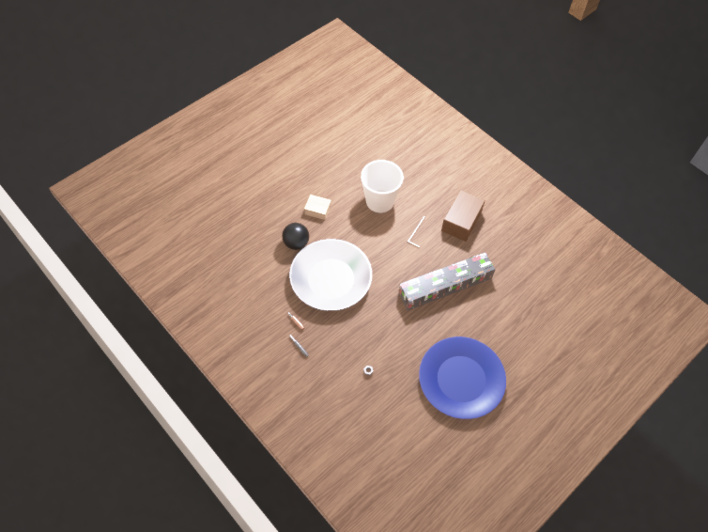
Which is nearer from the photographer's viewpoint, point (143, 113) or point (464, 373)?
point (464, 373)

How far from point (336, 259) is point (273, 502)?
757 mm

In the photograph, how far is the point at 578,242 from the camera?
1449mm

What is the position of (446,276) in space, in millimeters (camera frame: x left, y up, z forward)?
(-185, -22, 1355)

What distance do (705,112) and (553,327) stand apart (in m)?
1.640

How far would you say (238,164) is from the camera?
1.540 m

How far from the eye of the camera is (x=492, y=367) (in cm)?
128.8

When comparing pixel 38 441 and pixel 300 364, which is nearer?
pixel 300 364

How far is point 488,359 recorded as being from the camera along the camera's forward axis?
4.252 feet

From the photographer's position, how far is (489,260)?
137.6cm

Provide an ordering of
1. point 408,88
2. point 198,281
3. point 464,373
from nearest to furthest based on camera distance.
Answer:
point 464,373
point 198,281
point 408,88

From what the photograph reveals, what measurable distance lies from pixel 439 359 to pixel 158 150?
2.617ft

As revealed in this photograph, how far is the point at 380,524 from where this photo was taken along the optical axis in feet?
3.783

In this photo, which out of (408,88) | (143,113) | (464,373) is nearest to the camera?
(464,373)

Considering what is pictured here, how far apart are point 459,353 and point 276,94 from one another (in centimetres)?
78.4

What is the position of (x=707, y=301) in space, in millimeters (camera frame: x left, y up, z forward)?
(-1105, -110, 2113)

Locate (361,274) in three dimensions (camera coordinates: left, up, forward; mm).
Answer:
(-14, -18, 1386)

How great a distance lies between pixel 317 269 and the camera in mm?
1400

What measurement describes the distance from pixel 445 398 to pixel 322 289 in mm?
328

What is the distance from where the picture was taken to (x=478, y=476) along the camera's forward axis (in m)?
1.196

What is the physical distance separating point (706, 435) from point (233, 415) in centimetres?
132.7

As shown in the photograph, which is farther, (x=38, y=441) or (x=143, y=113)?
(x=143, y=113)

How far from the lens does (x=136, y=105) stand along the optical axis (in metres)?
2.486
